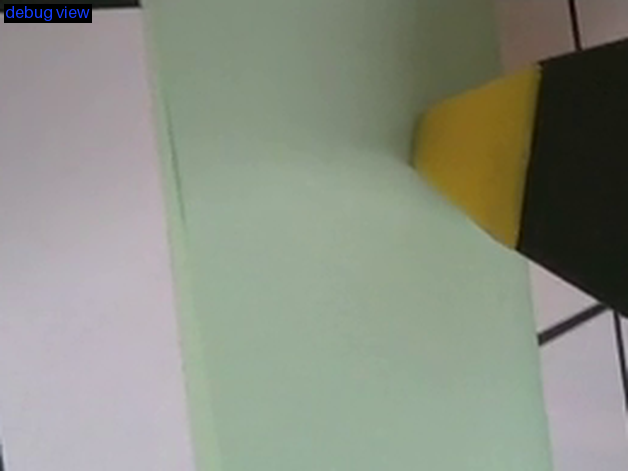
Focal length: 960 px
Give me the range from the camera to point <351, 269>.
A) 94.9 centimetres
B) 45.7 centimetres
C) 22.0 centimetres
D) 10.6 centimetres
C) 22.0 centimetres
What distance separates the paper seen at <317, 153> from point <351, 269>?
2.8 centimetres
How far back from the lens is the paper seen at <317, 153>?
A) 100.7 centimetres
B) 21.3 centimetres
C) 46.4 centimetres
B) 21.3 centimetres
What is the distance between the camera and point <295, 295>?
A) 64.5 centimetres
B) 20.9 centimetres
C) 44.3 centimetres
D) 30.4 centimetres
B) 20.9 centimetres
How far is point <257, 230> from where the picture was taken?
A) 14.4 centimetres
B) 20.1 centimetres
B) 20.1 centimetres
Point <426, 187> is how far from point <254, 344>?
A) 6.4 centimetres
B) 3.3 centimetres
A) 6.4 centimetres
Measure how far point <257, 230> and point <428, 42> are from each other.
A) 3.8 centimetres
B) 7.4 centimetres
B) 7.4 centimetres
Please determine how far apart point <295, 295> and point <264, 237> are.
1.5 centimetres
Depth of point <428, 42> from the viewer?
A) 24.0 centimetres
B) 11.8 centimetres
A) 24.0 centimetres
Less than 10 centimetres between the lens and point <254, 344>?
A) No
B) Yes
A) No
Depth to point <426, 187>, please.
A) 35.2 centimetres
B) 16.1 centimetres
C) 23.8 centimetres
C) 23.8 centimetres
